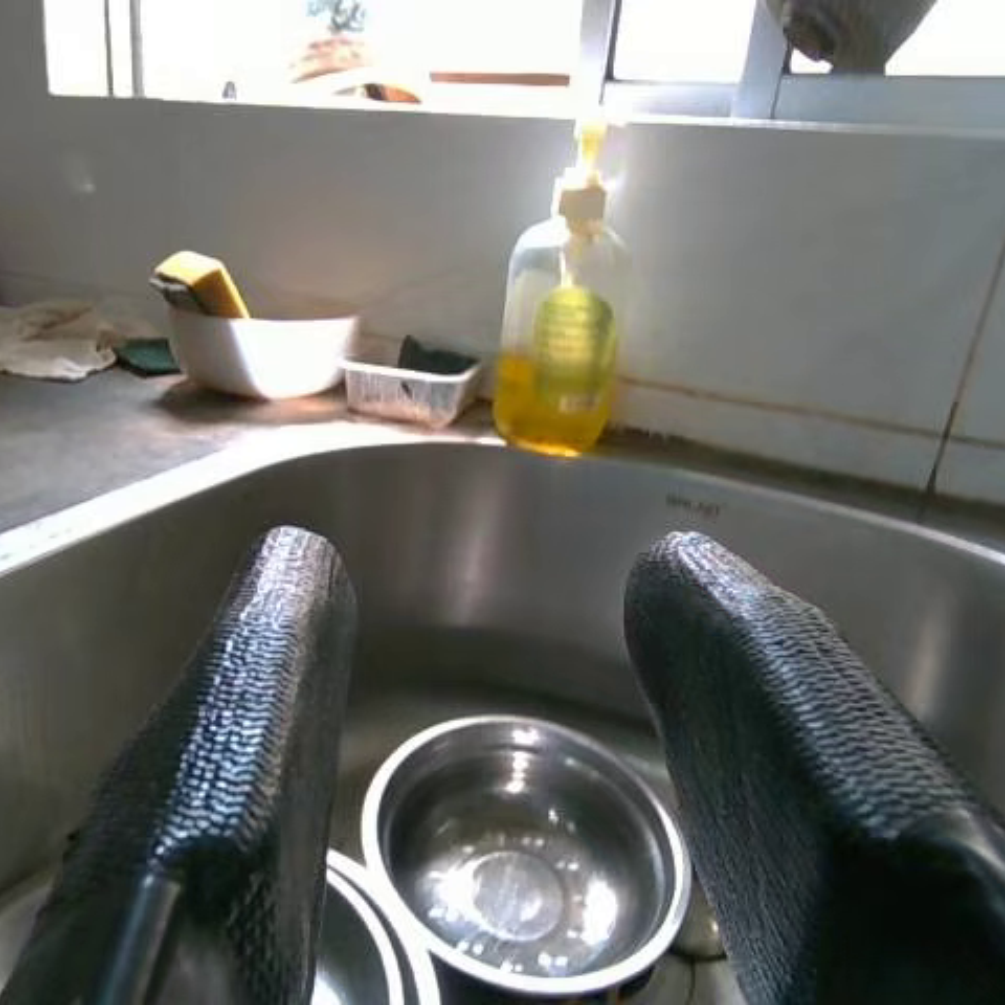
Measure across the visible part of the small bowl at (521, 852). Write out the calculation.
Physical size ≈ 16.0 cm
Opposite edges: (371, 785), (680, 924)
Apparent size = sqrt((680 - 371)^2 + (924 - 785)^2) = 339 px
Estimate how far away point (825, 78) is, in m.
0.503
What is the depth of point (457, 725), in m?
0.486
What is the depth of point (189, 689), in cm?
6.7
